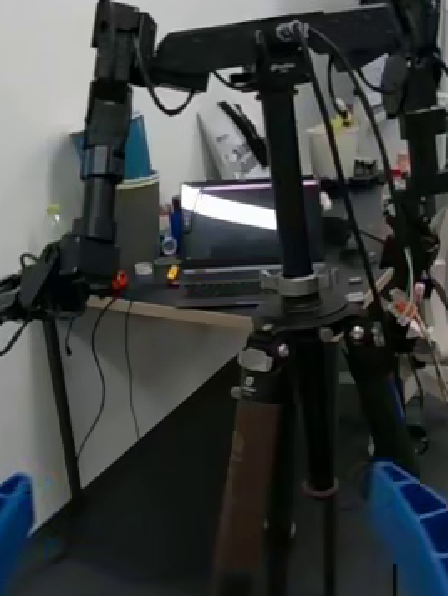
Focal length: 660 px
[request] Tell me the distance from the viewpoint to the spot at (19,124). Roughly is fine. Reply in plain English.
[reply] Along the camera's viewing axis, the spot at (19,124) is 1.6 m out.
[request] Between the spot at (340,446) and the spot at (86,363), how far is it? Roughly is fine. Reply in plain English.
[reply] Going straight from the spot at (86,363) to the spot at (340,446) covers 0.9 m.
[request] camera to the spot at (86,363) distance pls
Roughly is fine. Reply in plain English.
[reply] From the lens, the spot at (86,363) is about 1.9 m away.
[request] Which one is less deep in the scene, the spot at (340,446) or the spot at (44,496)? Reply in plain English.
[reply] Comparing how far the spot at (340,446) and the spot at (44,496) are from the camera, the nearer is the spot at (44,496).
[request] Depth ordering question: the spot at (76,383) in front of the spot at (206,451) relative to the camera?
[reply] Yes.
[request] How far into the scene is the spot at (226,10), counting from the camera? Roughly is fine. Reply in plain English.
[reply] The camera sees the spot at (226,10) at a depth of 2.4 m.
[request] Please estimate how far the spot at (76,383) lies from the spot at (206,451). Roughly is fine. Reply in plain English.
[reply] distance from the spot at (76,383) to the spot at (206,451) is roughly 0.5 m
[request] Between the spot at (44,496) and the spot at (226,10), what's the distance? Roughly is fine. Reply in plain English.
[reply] The real-world distance between the spot at (44,496) and the spot at (226,10) is approximately 1.8 m.
